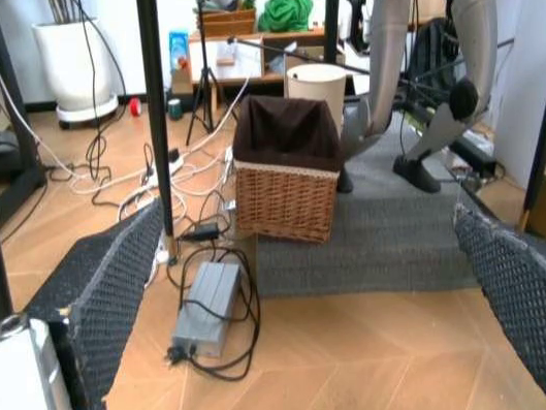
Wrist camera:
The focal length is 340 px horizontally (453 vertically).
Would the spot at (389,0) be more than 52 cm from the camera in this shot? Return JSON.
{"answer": true}

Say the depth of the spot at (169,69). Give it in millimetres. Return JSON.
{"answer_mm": 2456}

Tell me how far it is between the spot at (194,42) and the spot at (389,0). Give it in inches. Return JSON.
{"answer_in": 61.9}

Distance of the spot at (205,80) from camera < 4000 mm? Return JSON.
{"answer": true}

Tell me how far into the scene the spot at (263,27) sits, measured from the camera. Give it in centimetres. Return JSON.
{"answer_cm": 221.1}

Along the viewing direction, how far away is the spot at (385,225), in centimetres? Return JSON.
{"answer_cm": 108.8}

